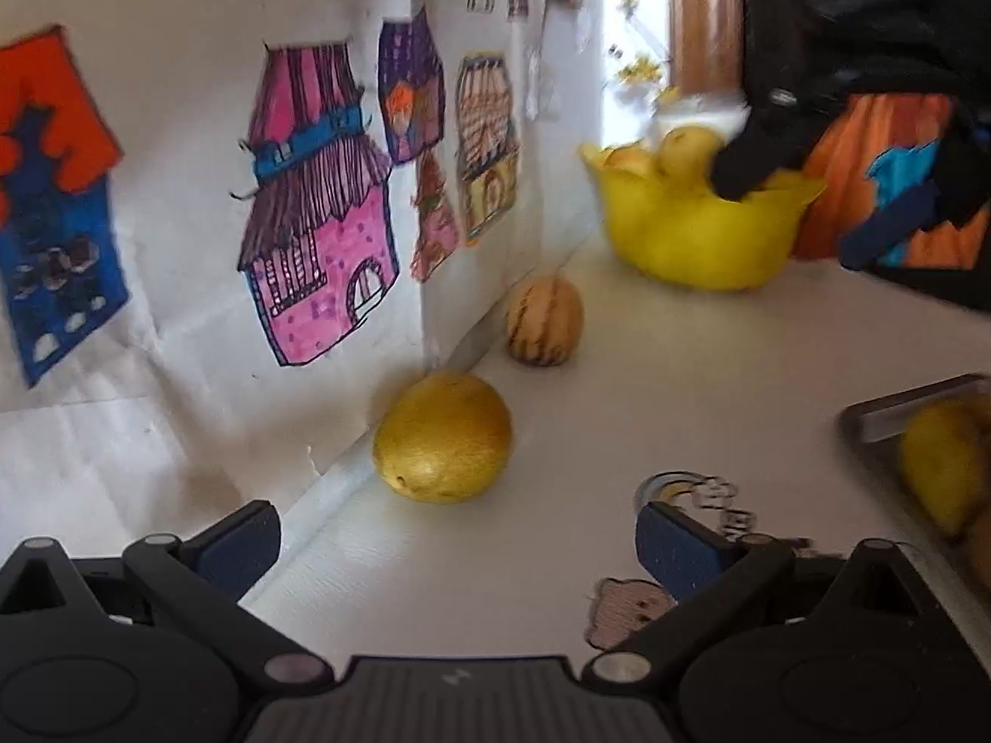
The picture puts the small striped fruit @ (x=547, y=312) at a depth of 0.319 meters.
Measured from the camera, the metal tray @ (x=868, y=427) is 0.255 meters away.
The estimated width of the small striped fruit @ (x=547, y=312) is 0.045 meters.
